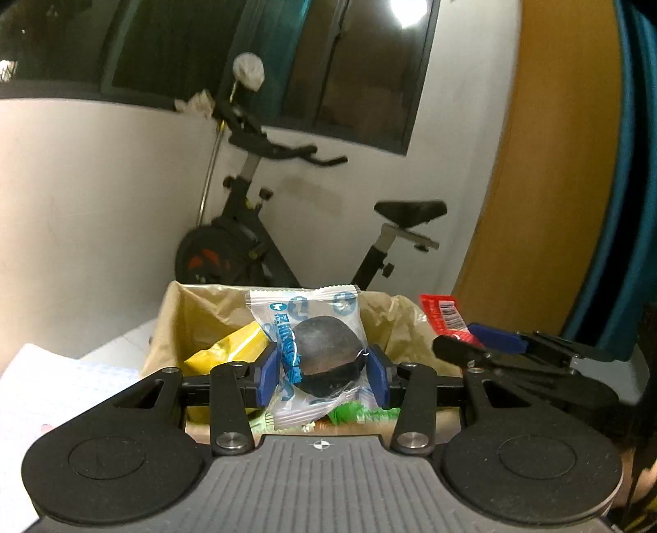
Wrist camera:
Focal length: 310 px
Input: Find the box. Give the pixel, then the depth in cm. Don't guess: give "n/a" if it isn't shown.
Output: (197, 311), 28.5 cm
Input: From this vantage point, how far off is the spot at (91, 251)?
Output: 87.1 cm.
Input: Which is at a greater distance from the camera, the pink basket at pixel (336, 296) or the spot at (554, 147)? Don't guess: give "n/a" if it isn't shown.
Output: n/a
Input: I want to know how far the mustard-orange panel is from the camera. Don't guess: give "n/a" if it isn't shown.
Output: 49.4 cm.
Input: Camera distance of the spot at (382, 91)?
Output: 116.6 cm.
